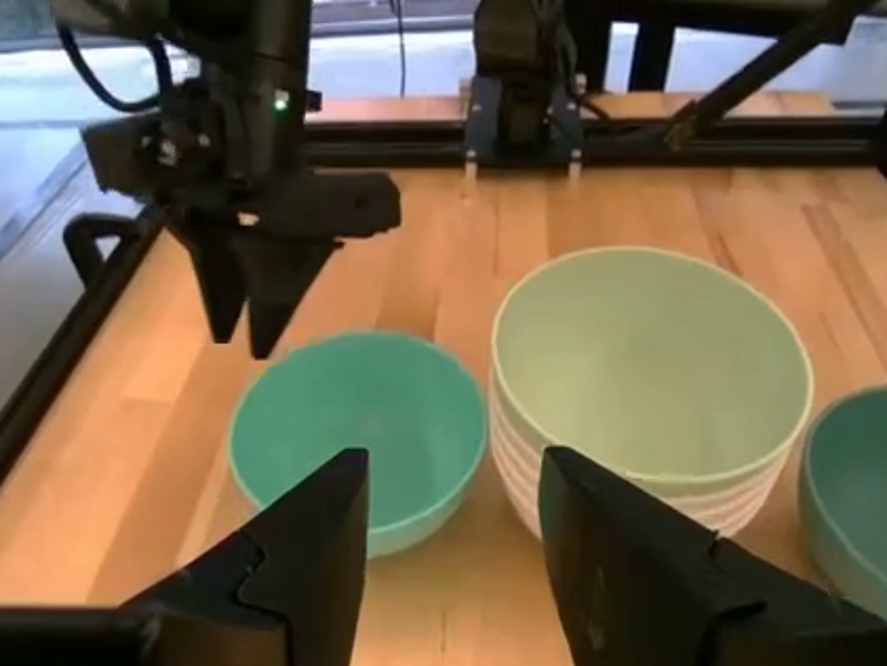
Looking at the gripper, you'd find the pale mint bowl at (656, 374) off to the right in this shot.
The horizontal direction the pale mint bowl at (656, 374) must move in the image to reach the teal bowl at (357, 431) is left.
